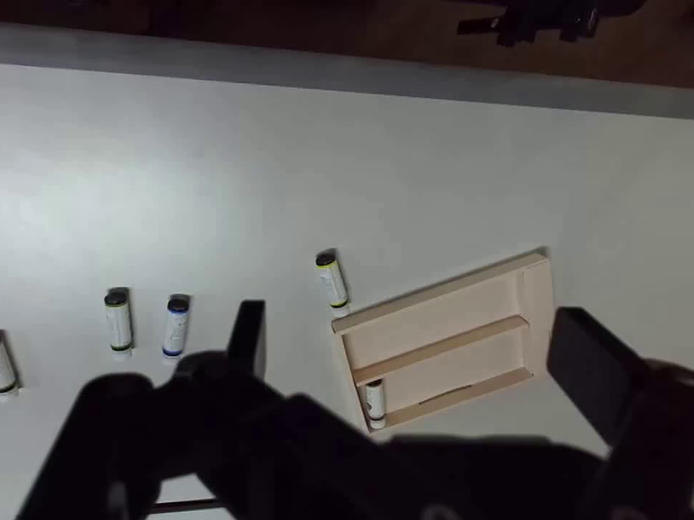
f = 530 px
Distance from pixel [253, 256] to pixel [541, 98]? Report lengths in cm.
37.9 centimeters

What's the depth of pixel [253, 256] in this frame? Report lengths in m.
Depth: 0.605 meters.

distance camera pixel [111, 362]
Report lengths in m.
Somewhere near 0.610 meters.

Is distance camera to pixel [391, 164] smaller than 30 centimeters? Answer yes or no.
no

